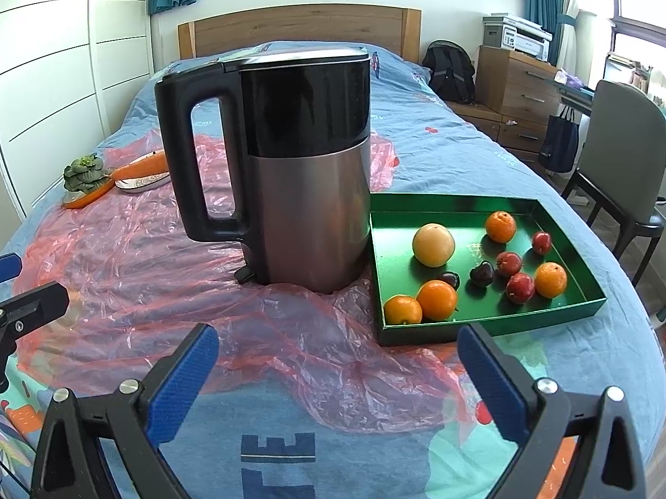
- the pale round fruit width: 50 mm
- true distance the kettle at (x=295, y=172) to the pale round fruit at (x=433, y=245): 174 mm
